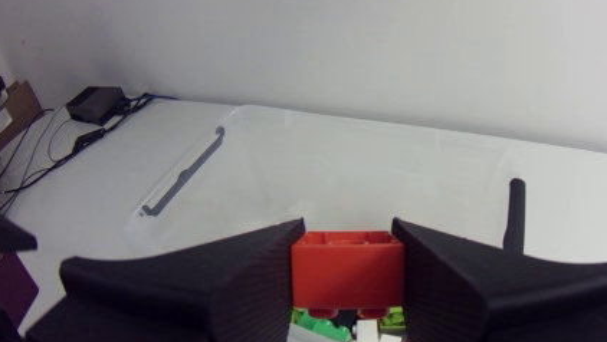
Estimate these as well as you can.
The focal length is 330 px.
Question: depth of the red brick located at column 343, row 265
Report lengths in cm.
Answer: I'd estimate 8.7 centimetres.

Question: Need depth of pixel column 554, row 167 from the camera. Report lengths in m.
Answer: Pixel column 554, row 167 sits about 0.398 metres away.

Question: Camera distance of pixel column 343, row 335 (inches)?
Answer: Maybe 10.1 inches.

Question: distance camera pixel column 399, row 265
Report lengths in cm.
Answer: Depth: 8.5 centimetres.

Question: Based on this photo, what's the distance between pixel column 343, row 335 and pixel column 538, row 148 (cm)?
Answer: Estimated: 43.0 centimetres.

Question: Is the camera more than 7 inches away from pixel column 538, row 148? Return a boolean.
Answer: true

